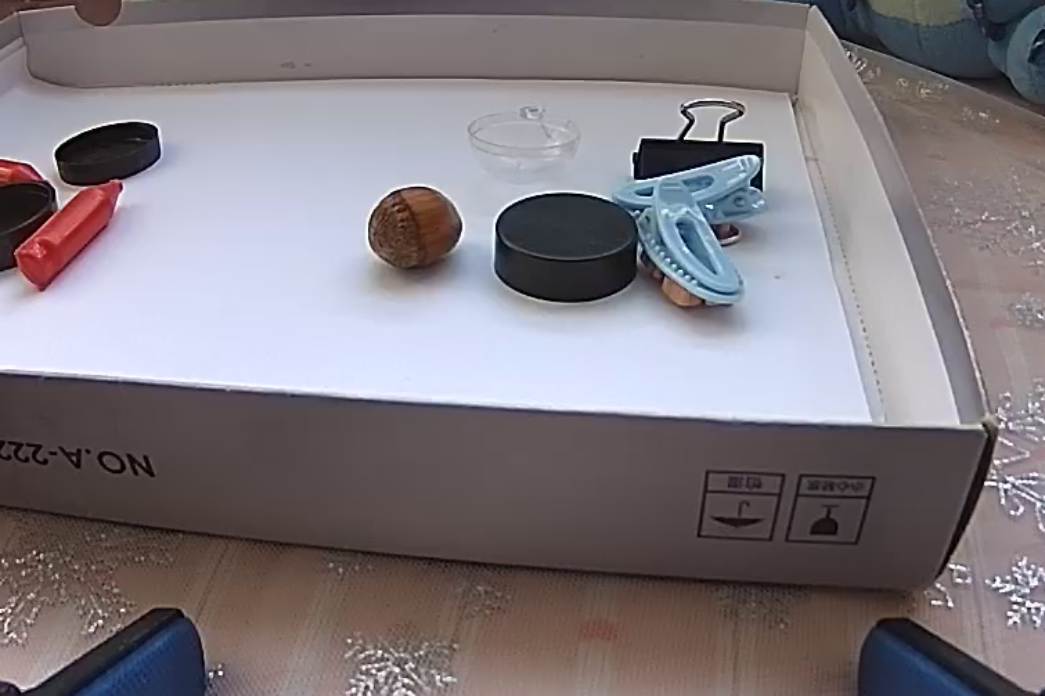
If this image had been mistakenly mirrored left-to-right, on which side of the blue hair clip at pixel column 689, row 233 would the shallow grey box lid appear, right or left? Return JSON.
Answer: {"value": "right"}
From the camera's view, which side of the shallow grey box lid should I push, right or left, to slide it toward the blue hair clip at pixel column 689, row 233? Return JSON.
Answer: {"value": "left"}
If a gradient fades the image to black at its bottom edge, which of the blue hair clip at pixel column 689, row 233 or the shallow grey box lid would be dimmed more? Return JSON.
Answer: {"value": "the shallow grey box lid"}
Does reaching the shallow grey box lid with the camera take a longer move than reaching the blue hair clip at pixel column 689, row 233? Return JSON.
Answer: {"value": "no"}
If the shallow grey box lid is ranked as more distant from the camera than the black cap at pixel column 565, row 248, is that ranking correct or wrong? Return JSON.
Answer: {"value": "wrong"}
